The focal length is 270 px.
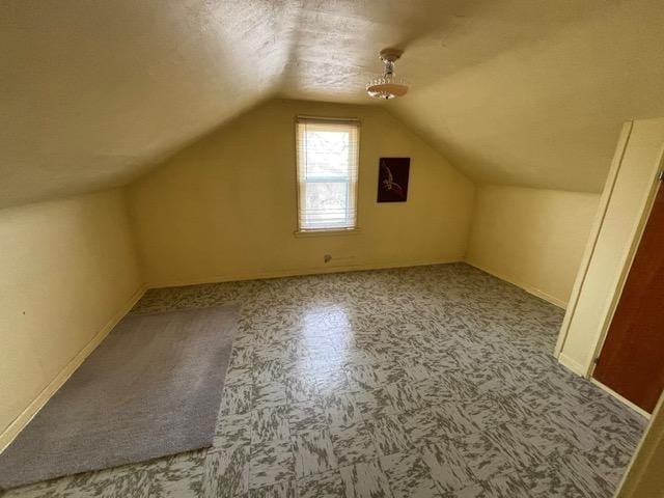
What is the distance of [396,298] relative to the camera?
308cm

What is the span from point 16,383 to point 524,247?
14.9 feet

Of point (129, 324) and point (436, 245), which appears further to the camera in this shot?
point (436, 245)

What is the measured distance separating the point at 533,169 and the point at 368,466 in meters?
2.95

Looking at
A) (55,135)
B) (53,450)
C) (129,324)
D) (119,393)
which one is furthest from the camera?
(129,324)

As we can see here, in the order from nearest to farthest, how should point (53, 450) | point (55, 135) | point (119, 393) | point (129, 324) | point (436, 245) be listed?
point (55, 135)
point (53, 450)
point (119, 393)
point (129, 324)
point (436, 245)

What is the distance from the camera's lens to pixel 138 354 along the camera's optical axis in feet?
7.03

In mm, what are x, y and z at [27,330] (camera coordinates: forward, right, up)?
(1600, -1807, -483)

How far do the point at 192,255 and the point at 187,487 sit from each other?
2495mm

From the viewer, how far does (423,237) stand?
4039 mm

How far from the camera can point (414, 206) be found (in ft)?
12.7

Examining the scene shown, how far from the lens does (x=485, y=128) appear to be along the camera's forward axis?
248 cm

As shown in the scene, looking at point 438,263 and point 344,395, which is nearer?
point 344,395

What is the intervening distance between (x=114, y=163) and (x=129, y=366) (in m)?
1.48

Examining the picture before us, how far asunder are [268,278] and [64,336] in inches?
77.9

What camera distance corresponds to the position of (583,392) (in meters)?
1.79

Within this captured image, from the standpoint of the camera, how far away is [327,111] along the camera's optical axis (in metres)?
3.22

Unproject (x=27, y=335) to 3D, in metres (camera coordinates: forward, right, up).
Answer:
(1.60, -1.80, -0.51)

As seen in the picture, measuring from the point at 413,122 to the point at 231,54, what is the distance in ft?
8.19

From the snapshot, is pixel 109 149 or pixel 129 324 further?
pixel 129 324

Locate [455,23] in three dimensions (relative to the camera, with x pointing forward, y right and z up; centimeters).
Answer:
(136, 63, 114)

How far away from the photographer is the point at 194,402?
1708mm

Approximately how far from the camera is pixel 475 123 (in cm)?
250
